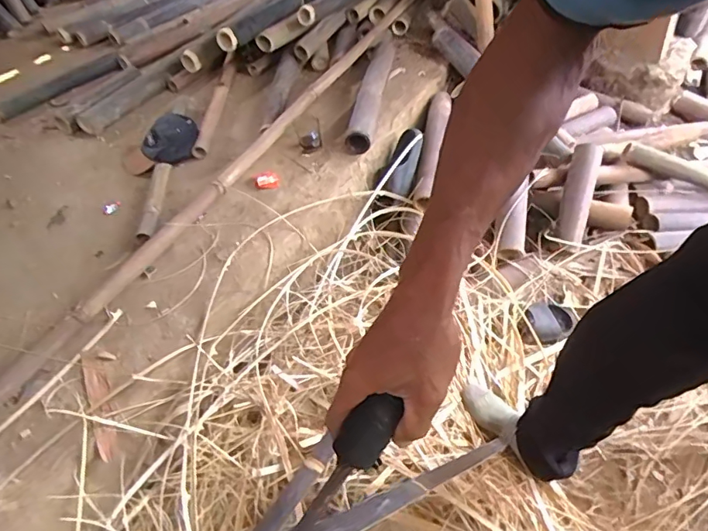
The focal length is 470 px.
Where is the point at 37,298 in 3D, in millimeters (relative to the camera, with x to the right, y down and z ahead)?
(-790, 82, 1177)

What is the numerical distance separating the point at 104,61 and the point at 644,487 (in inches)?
83.63

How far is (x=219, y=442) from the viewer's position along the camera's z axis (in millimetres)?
943

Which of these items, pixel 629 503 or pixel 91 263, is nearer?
pixel 629 503

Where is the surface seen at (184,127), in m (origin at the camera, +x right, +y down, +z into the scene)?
(-0.491, -0.401, 1.369)

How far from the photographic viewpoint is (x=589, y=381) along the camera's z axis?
0.75m

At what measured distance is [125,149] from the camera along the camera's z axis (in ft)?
4.63

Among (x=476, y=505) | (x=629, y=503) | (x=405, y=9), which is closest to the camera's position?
(x=476, y=505)

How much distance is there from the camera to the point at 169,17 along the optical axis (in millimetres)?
1869

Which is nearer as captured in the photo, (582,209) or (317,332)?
(317,332)

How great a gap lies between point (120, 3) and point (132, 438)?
1.85 meters

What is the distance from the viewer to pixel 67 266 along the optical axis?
3.944ft

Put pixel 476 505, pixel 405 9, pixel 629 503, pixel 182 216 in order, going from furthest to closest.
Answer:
pixel 405 9 > pixel 182 216 > pixel 629 503 > pixel 476 505

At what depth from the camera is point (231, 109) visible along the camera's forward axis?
1.52 metres

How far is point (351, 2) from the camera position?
1708 mm

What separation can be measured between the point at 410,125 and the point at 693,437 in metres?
1.09

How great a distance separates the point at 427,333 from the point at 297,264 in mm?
846

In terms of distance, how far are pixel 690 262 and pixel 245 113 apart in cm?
130.3

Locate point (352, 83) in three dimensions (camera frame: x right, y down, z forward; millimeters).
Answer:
(-6, -610, 1576)

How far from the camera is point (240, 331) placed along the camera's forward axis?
1.05 meters

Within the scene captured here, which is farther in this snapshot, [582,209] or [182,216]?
[582,209]

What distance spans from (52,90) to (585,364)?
183.9 cm

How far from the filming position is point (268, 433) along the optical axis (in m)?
0.96
